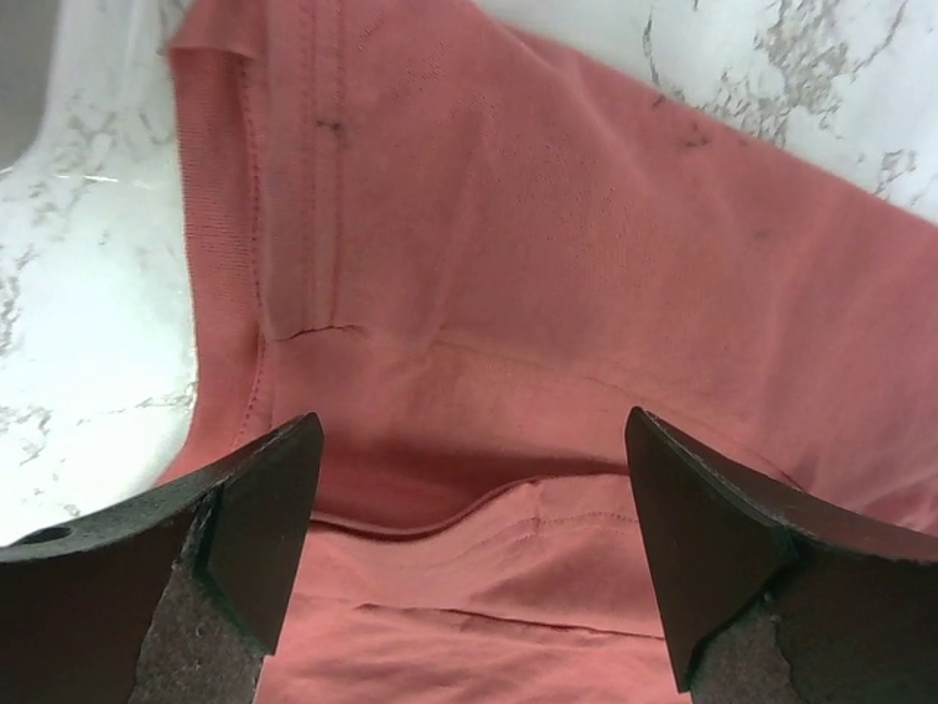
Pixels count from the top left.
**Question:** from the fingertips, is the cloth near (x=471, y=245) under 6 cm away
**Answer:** yes

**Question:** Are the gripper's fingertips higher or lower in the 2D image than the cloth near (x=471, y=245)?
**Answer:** lower

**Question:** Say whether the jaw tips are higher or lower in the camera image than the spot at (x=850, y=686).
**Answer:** higher

